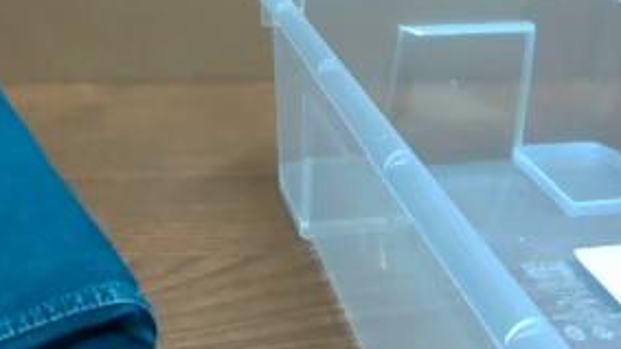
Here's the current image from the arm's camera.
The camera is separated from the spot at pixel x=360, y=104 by 0.268 metres.
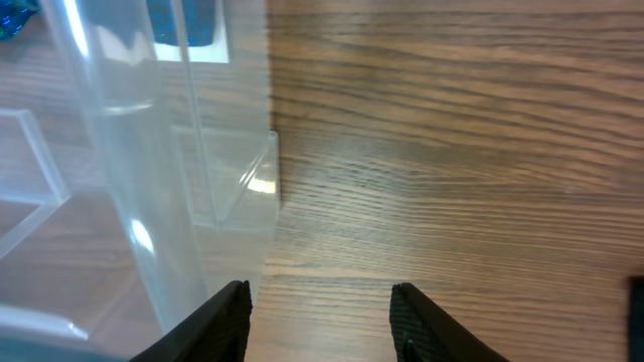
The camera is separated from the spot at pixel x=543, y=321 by 0.245 metres.
